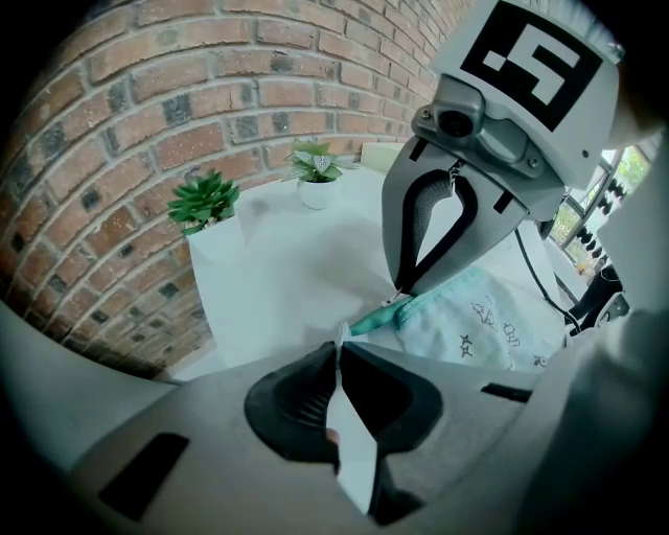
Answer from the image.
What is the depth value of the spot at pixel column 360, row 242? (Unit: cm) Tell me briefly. The spot at pixel column 360, row 242 is at a depth of 18.3 centimetres.
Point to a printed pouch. column 469, row 329
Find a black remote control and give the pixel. There isn't a black remote control in this view.
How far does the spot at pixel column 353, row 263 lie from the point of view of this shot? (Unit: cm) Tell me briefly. In camera coordinates, the spot at pixel column 353, row 263 has a depth of 16.1 centimetres.
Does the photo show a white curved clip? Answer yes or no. No.
